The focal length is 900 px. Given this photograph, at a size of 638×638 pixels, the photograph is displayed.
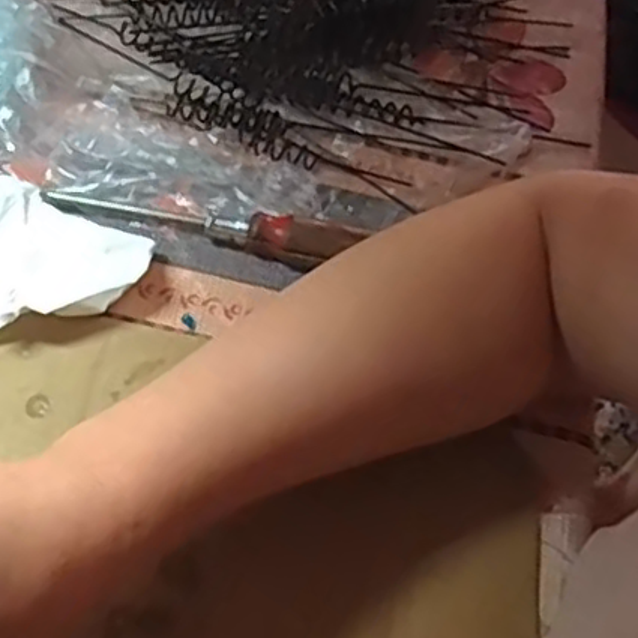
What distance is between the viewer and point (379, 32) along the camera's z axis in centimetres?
45.7

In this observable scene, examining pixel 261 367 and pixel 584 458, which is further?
pixel 584 458

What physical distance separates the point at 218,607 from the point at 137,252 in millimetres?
139

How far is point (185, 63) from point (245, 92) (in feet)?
0.113

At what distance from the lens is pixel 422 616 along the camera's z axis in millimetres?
348

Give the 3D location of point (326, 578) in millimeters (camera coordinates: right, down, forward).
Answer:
(2, 94, 349)

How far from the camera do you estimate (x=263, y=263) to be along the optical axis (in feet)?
1.314

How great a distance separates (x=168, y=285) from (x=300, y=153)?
9.2 centimetres

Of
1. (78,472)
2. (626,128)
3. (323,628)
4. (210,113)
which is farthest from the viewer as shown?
(626,128)

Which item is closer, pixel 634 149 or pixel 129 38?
pixel 129 38

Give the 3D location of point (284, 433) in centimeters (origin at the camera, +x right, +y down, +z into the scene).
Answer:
(-1.2, 3.6, 29.7)

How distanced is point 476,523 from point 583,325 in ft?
0.296

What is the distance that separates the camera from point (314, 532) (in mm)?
355

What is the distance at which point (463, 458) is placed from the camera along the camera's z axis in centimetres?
37.7

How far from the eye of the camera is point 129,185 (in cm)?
40.6

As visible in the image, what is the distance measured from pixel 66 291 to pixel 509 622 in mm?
206

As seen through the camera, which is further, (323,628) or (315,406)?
(323,628)

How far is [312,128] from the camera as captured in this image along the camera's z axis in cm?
42.9

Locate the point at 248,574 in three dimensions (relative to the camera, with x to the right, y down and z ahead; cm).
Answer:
(-2.7, 9.1, 34.4)

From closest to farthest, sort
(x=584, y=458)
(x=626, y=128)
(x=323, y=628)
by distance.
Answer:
(x=323, y=628) → (x=584, y=458) → (x=626, y=128)

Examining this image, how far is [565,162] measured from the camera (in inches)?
17.72

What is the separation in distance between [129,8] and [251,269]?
0.528 ft

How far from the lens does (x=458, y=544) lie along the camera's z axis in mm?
361
